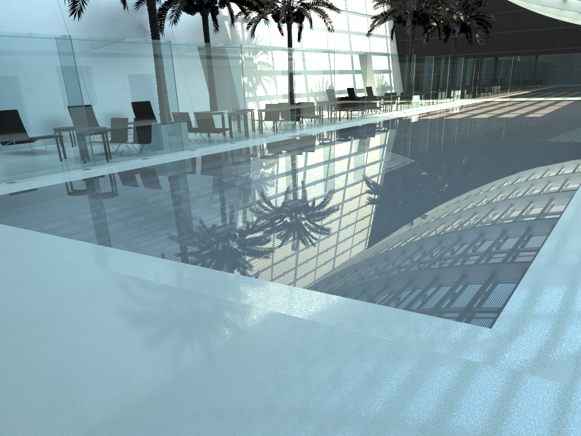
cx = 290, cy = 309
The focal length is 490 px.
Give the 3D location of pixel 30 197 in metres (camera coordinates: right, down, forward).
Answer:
(-4.48, -1.94, 8.53)

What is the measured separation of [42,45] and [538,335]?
10.8 meters

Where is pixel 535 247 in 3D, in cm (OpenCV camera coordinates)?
(253, -64, 509)

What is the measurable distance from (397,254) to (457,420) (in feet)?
9.20

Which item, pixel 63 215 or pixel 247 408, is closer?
pixel 247 408

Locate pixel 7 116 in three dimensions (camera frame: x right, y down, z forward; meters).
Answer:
(-5.48, -3.75, 9.58)

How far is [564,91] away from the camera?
107ft

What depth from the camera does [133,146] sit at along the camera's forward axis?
39.8ft

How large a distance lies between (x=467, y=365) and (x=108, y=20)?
66.6ft

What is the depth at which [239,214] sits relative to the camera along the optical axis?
6860 mm

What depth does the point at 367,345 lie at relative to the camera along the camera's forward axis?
10.7 feet

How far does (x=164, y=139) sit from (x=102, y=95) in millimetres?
2012

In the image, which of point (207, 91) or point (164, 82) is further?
point (207, 91)

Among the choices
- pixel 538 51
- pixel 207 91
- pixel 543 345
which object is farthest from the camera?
pixel 538 51

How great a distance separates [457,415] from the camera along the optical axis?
2.55 metres

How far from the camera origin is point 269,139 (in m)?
15.6

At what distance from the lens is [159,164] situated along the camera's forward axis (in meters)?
11.6

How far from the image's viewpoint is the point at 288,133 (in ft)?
56.2

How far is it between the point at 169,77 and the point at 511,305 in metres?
11.6

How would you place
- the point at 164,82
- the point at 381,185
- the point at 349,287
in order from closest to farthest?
the point at 349,287 < the point at 381,185 < the point at 164,82

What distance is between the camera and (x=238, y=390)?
9.30 feet

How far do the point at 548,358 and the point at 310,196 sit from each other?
5319mm
